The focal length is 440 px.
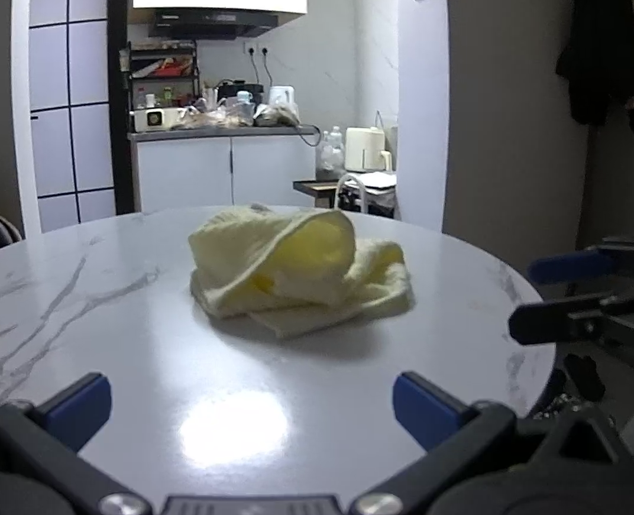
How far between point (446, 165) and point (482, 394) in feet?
3.858

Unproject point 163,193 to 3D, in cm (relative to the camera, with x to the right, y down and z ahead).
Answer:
(-76.8, -33.2, 209.9)

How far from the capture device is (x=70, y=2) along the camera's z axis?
78.42 inches

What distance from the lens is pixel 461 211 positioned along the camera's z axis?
1365 mm

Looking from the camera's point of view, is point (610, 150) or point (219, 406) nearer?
point (219, 406)

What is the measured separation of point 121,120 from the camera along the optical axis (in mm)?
2342

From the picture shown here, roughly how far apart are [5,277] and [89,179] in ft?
7.743

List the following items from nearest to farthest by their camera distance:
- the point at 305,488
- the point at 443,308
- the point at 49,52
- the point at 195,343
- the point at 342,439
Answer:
the point at 305,488 < the point at 342,439 < the point at 195,343 < the point at 443,308 < the point at 49,52

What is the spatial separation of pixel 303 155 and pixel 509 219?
1247 millimetres

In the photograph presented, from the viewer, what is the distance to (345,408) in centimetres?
20.0

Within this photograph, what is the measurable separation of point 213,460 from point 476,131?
1.365 m

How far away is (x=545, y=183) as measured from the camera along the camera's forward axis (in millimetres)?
1551

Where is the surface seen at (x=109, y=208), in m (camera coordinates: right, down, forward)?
(-1.283, -0.317, 2.494)

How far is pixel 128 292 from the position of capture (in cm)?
32.0

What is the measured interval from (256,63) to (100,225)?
2392 mm

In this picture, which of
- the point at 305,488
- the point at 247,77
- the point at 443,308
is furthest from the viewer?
the point at 247,77

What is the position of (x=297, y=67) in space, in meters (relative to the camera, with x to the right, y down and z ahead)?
(-0.100, -1.267, 2.731)

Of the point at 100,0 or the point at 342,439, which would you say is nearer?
the point at 342,439

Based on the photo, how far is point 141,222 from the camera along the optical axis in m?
0.550

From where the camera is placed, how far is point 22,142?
32.23 inches

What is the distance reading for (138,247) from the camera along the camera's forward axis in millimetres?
438

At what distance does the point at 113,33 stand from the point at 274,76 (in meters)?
1.064

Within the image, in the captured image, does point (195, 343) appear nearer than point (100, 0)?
Yes
